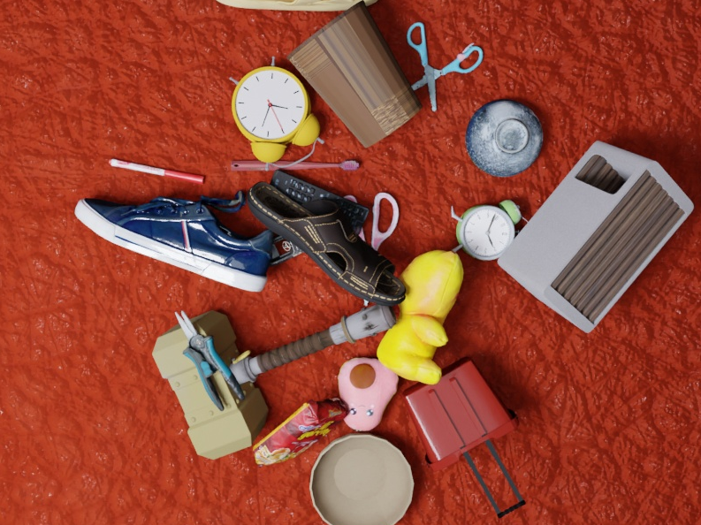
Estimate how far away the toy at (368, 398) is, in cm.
120.1
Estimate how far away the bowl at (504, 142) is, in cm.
117.4
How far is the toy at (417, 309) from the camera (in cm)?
115.3
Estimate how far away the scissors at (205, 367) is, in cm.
109.8
